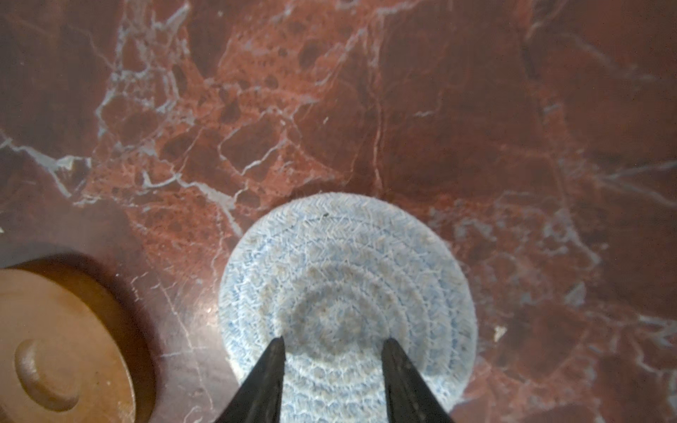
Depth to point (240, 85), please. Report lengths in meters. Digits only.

0.093

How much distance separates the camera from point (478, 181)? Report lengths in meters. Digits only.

0.086

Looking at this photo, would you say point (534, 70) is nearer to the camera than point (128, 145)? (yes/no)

Yes.

